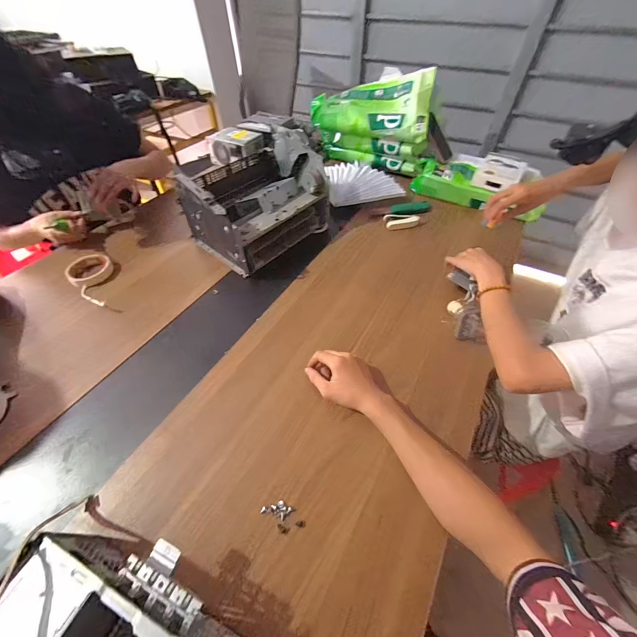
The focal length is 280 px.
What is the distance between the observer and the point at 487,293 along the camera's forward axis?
49.6 cm

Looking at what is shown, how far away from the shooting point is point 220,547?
357 mm

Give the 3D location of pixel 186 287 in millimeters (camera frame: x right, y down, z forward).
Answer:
(-345, -81, 741)

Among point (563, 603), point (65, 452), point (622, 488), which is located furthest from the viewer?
point (622, 488)

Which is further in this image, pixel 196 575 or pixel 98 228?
pixel 98 228

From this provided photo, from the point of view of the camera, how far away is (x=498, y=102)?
1.511 m

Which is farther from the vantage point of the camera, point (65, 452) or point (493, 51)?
point (493, 51)

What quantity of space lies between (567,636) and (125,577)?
39.5 centimetres

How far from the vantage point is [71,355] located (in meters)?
0.564

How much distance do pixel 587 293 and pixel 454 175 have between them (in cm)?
50.7

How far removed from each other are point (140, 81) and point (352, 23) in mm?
1380

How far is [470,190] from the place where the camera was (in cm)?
80.5

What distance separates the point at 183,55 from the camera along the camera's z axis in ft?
6.426

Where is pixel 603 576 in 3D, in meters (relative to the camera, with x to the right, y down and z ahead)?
(0.957, 0.865, 0.952)

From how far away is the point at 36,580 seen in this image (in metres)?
0.265

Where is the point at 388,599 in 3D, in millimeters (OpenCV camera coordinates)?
(82, 330, 334)

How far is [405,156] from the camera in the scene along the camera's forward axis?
36.98 inches

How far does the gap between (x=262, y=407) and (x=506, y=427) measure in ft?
1.803

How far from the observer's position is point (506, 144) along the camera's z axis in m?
2.001

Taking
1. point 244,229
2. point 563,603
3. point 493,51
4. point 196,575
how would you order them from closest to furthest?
1. point 563,603
2. point 196,575
3. point 244,229
4. point 493,51

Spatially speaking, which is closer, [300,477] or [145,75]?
[300,477]

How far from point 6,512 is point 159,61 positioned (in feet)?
8.615

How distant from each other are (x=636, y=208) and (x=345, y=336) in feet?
1.908
